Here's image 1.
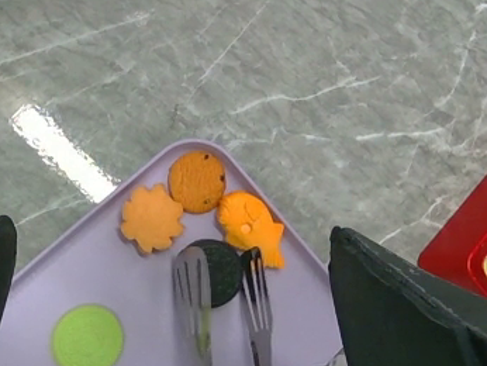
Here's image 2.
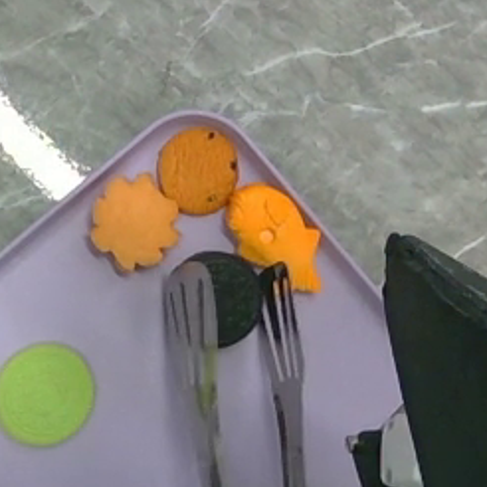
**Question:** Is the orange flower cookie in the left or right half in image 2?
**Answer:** left

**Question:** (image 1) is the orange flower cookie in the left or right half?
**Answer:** left

